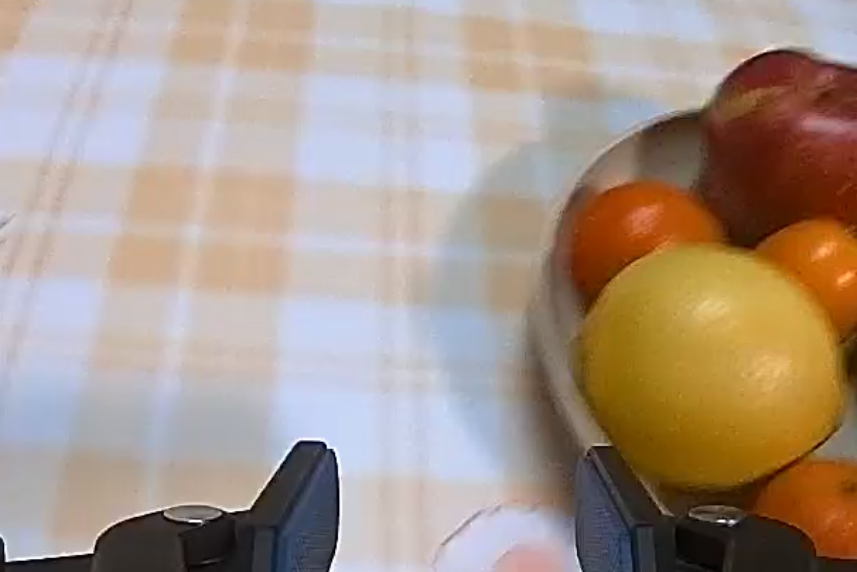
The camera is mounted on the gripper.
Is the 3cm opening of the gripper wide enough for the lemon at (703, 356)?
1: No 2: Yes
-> 1: No
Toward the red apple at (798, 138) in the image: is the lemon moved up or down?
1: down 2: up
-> 2: up
